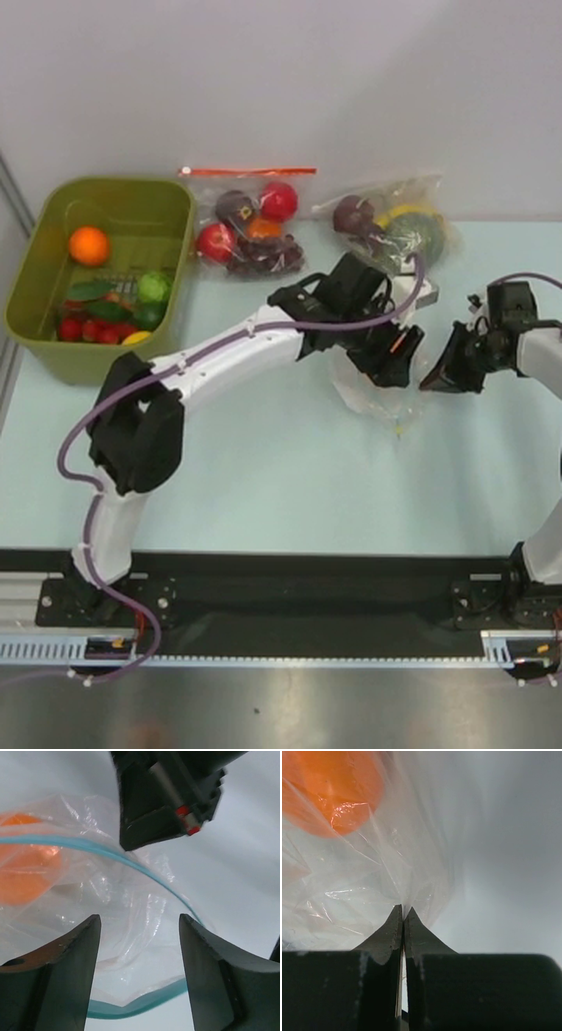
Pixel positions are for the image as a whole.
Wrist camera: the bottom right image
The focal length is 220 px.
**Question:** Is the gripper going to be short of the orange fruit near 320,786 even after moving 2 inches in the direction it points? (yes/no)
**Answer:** yes

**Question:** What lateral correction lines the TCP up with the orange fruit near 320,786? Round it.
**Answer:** left: 2 inches

